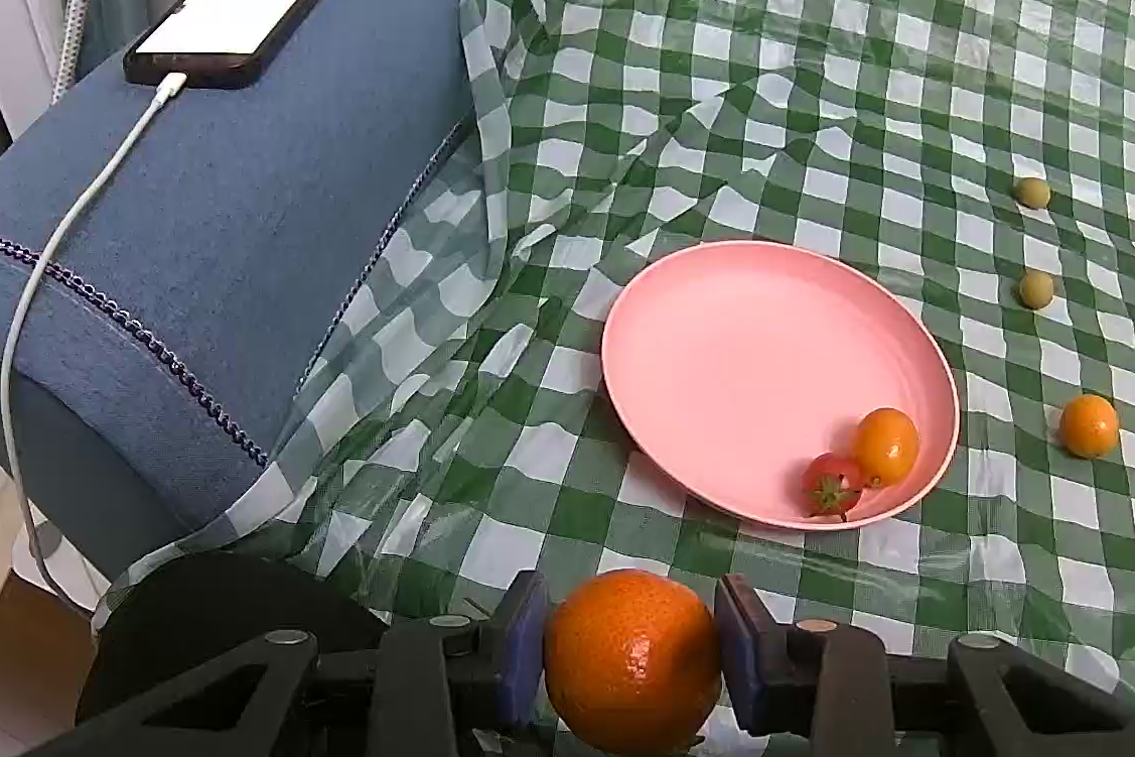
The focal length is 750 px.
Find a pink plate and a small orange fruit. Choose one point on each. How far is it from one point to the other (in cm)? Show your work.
Pink plate: pixel (747, 356), depth ~ 42.0 cm
Small orange fruit: pixel (1089, 428), depth ~ 38.9 cm
Offset in the image plane ~ 21.2 cm
Depth offset = 42.0 - 38.9 = 3.1 cm
Total distance = sqrt(offset in the image plane**2 + depth offset**2) = sqrt(21.2**2 + 3.1**2) = 21.4 cm
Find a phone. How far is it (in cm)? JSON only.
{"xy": [228, 28], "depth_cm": 29.8}
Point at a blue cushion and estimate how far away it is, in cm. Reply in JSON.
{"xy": [239, 224], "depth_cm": 27.5}
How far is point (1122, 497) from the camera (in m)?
0.386
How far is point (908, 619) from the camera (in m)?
0.336
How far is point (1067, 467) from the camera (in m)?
0.399
